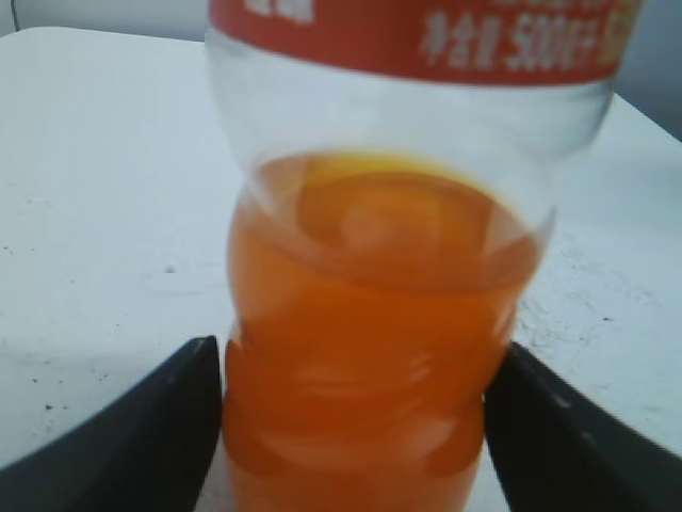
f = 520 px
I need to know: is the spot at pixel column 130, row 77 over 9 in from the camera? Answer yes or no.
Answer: yes
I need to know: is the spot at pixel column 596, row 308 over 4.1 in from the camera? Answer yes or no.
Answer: yes
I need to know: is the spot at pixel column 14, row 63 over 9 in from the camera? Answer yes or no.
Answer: yes
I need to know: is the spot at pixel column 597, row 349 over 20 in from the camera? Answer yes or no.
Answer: no
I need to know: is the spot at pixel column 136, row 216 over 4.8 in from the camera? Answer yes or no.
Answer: yes
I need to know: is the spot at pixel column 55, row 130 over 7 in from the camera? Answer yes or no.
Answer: yes
